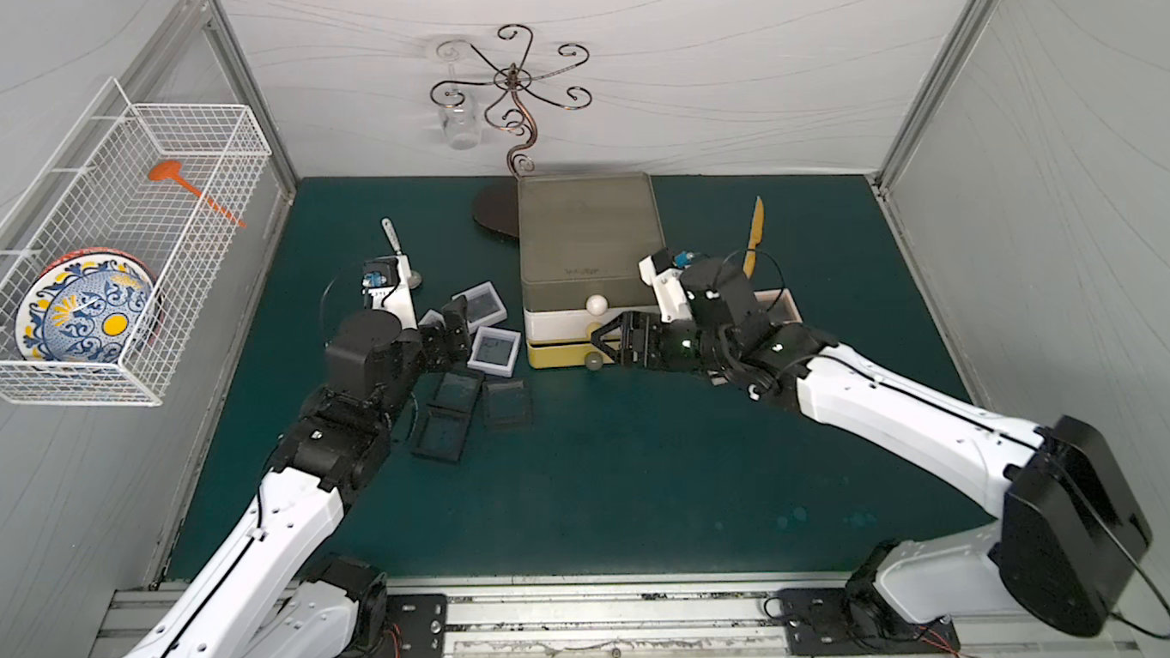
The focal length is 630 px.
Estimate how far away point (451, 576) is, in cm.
80.6
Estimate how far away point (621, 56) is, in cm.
95.8
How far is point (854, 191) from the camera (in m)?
1.23
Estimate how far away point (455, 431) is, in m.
0.90
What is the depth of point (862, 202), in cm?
122.0
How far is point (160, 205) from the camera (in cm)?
76.7
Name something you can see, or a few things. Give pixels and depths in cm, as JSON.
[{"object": "white wire basket", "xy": [103, 285], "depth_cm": 63.6}, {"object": "clear glass cup", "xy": [461, 133], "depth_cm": 105.5}, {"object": "orange plastic spoon", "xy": [168, 170], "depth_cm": 79.7}, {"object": "yellow wooden knife", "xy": [758, 211], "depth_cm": 119.0}, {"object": "dark metal scroll stand", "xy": [507, 111], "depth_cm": 86.0}, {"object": "blue yellow patterned plate", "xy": [96, 306], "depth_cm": 63.9}]
